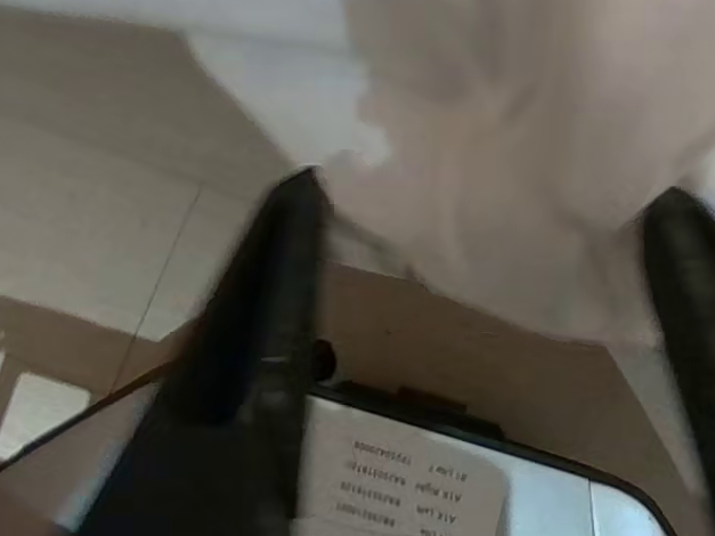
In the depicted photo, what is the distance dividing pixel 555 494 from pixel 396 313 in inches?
10.76

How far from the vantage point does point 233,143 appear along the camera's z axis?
0.661m

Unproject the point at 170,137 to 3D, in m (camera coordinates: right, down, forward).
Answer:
(-0.165, -0.116, 0.673)

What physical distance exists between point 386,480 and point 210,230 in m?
0.349

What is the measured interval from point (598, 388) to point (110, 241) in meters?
0.432

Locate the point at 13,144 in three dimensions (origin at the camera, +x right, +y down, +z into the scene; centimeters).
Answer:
(-31.2, -11.4, 70.3)

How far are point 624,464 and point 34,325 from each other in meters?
0.507

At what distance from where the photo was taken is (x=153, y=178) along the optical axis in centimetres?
67.1

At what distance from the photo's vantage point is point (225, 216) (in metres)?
0.653

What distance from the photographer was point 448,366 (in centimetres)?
59.7

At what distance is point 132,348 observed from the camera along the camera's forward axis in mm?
651

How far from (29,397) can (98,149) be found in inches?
8.73

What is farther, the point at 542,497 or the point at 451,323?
the point at 451,323

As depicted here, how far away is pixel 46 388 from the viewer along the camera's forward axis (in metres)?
0.660

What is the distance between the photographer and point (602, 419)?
572 mm

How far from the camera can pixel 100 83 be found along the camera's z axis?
693 millimetres

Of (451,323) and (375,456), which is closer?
(375,456)

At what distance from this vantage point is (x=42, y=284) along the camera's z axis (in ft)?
2.219

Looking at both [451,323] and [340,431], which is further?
[451,323]

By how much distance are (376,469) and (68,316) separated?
39.9 centimetres

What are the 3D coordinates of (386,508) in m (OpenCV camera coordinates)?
(0.014, 0.114, 0.356)
